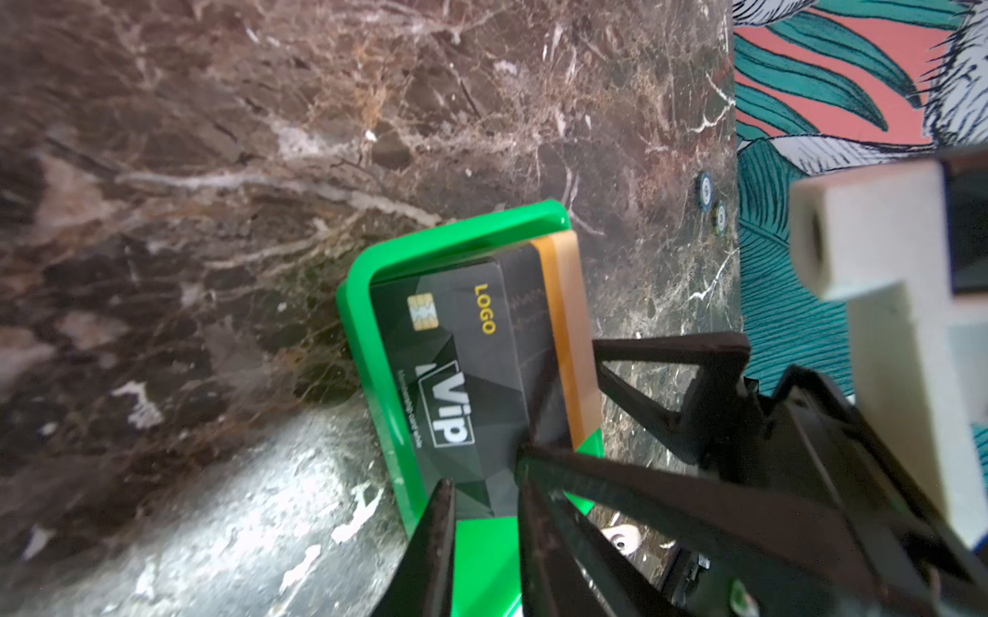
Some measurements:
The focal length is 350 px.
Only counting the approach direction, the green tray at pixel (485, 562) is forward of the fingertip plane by 0.019 metres.
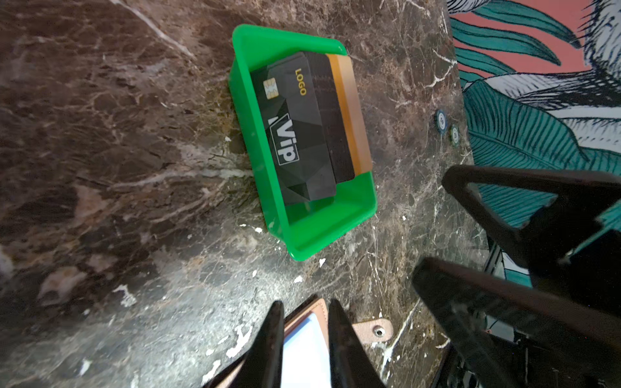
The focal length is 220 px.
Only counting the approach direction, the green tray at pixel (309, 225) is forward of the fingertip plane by 0.079 metres.
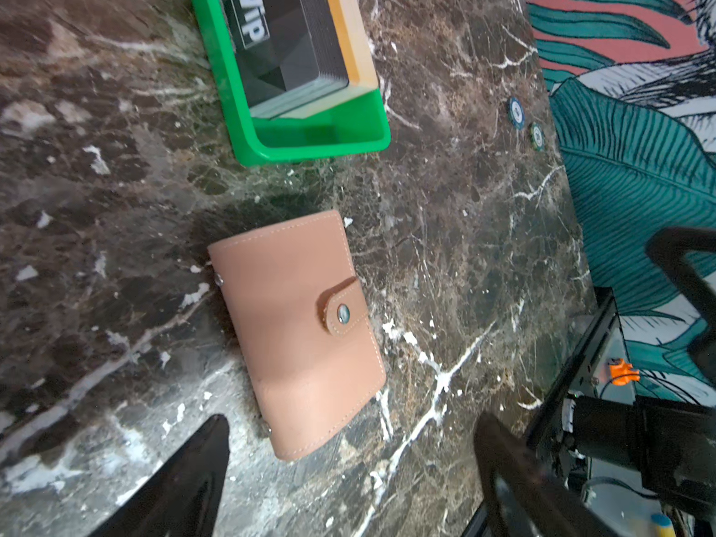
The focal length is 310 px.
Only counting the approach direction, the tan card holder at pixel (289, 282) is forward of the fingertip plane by 0.069 metres.
